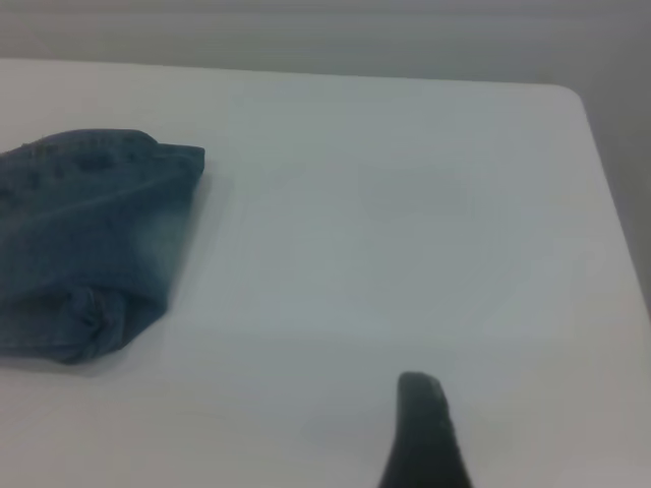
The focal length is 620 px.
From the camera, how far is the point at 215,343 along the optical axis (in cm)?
45.3

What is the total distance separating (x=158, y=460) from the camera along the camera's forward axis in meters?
0.405

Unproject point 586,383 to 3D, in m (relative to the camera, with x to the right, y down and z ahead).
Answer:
(0.181, 0.092, 0.424)

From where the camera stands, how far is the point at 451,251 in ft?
1.627

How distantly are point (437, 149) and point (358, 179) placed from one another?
82 millimetres

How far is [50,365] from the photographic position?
0.437 m

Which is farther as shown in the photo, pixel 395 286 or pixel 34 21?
pixel 34 21

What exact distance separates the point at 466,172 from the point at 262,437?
11.46 inches

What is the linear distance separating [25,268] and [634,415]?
415 millimetres

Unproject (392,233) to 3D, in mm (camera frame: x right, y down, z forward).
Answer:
(59, -13, 509)

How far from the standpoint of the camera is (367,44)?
663 millimetres

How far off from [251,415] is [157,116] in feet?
1.063

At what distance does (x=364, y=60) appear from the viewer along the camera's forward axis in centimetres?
68.0

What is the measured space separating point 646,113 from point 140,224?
0.505m

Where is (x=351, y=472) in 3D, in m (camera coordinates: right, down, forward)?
(0.020, 0.143, 0.398)

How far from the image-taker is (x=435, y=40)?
650 mm

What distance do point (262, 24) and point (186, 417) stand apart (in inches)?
16.69

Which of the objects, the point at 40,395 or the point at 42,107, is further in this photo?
the point at 42,107

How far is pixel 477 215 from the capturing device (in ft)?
1.705

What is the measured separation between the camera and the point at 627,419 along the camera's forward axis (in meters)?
0.407

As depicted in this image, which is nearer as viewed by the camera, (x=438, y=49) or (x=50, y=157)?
(x=50, y=157)
